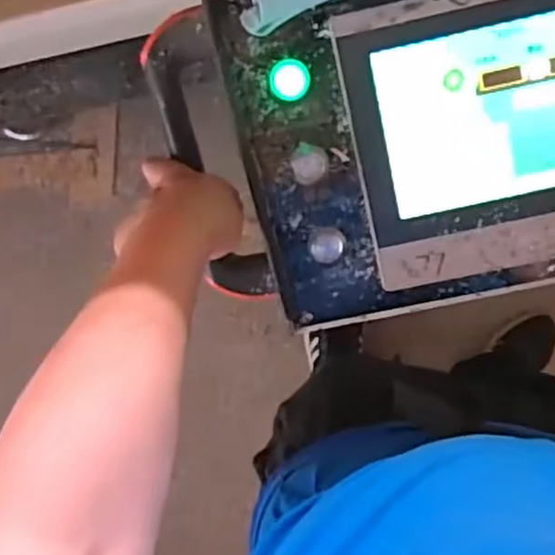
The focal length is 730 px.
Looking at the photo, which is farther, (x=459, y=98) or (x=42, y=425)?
(x=459, y=98)

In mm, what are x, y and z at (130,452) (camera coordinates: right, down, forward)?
(-71, 85, 361)

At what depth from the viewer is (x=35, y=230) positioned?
157.1 centimetres

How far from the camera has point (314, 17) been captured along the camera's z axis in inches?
20.50

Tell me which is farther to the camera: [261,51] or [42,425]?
[261,51]

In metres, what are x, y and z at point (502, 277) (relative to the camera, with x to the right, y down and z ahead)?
(0.181, -0.001, 0.574)

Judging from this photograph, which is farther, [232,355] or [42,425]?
[232,355]

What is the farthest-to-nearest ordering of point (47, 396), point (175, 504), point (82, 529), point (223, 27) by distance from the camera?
point (175, 504) → point (223, 27) → point (47, 396) → point (82, 529)

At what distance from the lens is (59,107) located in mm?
1182

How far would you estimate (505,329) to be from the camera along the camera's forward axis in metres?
1.34

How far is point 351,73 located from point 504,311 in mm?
1010

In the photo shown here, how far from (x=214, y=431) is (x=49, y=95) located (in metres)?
0.69

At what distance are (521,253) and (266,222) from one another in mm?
202

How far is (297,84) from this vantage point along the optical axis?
524mm

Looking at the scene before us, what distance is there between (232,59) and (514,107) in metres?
0.21

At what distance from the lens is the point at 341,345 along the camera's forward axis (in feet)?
4.41

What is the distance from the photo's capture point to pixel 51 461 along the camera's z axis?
1.095ft

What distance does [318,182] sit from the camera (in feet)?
1.83

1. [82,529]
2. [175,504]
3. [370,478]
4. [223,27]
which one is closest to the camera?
[82,529]

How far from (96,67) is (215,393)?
64.5 centimetres

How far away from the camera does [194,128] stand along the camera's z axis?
597 mm

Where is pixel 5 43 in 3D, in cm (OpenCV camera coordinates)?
(-39.0, -33.7, 106.4)

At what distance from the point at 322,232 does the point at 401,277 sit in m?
0.07
